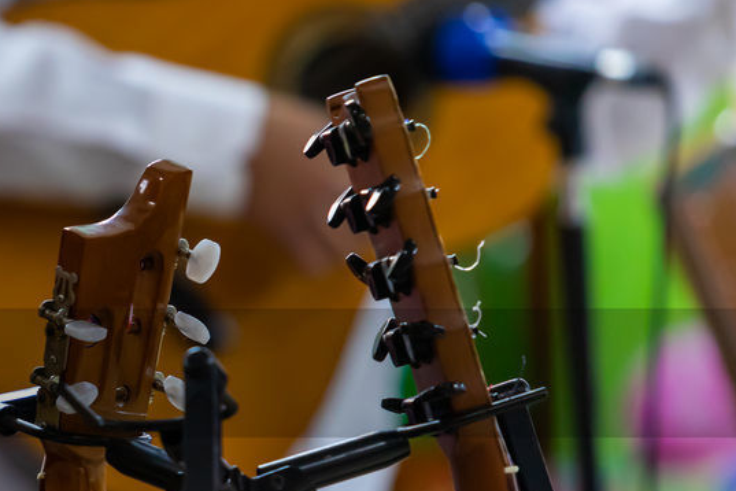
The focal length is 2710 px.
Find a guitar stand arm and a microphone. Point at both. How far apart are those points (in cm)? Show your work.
Guitar stand arm: at (288, 469), depth ≈ 161.3 cm
Microphone: at (529, 56), depth ≈ 262.4 cm
Gap in the image plane ≈ 50.7 cm
Depth gap = 262.4 - 161.3 = 101.1 cm
Total distance = √(gap in the image plane² + depth gap²) = √(50.7² + 101.1²) = 113.1 cm
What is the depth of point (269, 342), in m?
2.650
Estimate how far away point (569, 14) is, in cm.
317.8
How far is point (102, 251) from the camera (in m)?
1.653
